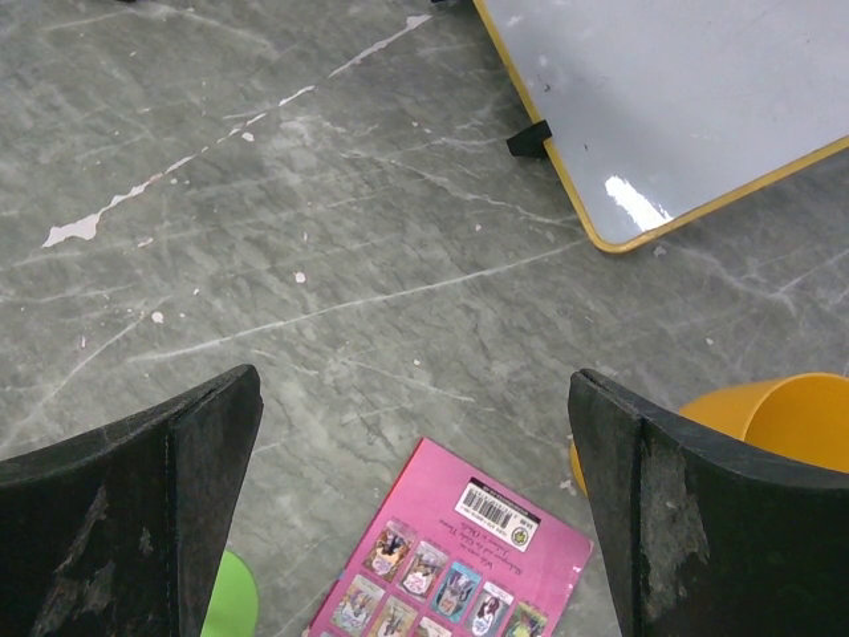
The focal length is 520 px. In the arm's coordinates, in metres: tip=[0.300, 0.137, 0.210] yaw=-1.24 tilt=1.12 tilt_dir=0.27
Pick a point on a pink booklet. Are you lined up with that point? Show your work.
Pink booklet: at (458, 556)
Spot straight below the gripper: (393, 409)
Gap right in the picture ≈ 0.043 m
Gap up in the picture ≈ -0.091 m
Picture right, in the arm's axes = (cos(yaw), sin(yaw)) = (cos(-1.24), sin(-1.24)) = (0.325, -0.946)
Picture up, in the arm's axes = (-sin(yaw), cos(yaw)) = (0.946, 0.325)
Move = gap right × picture right + gap up × picture up = 0.043 × (0.325, -0.946) + (-0.091) × (0.946, 0.325) = (-0.072, -0.070) m
Target = tip + move = (0.300, 0.137) + (-0.072, -0.070) = (0.228, 0.067) m
Distance to move = √((-0.072)² + (-0.070)²) = 0.100 m
Lined up (within 0.02 m)? 0.100 ≥ 0.02, so no
